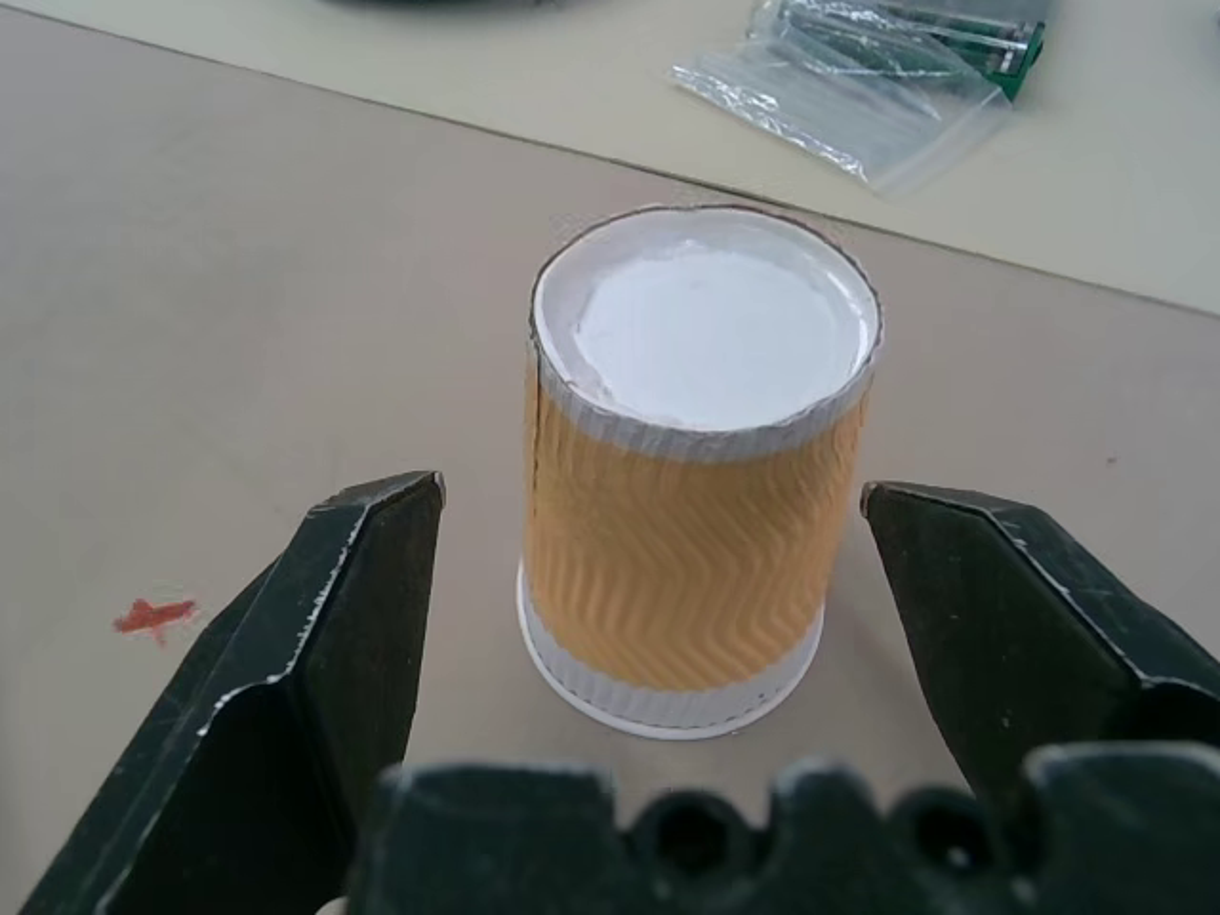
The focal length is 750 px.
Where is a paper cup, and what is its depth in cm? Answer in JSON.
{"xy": [706, 342], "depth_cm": 11.6}
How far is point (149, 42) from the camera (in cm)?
39.0
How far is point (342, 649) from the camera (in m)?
0.06
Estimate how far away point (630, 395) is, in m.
0.11
